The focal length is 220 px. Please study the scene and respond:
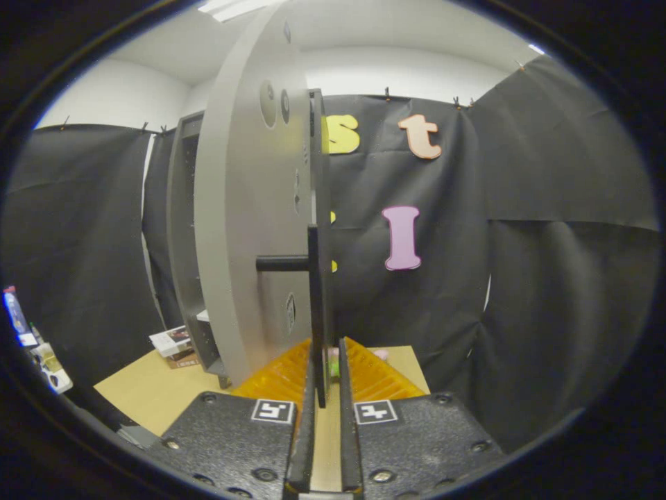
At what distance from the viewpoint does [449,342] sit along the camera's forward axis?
2.885 ft

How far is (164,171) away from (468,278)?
171.9 cm

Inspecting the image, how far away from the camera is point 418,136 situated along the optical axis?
84.9 cm

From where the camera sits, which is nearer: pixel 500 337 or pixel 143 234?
pixel 500 337

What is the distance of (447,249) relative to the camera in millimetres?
876

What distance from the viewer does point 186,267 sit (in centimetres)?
52.8

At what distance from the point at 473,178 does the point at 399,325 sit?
2.790 feet

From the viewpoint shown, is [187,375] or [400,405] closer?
[400,405]

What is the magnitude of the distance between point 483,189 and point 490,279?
1.551ft

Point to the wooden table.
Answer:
(153, 392)

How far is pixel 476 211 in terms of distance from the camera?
83.6 centimetres

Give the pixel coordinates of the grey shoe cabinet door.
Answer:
[243, 229]

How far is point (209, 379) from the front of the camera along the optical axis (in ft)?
2.05

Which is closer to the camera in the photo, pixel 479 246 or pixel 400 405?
pixel 400 405

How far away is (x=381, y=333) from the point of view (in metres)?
0.94

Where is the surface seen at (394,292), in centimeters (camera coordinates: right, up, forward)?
(26.7, -21.1, 92.8)

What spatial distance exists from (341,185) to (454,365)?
1.16m

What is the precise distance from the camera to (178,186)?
0.48m

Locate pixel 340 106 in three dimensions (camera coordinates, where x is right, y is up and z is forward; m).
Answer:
(0.047, 0.829, 0.900)
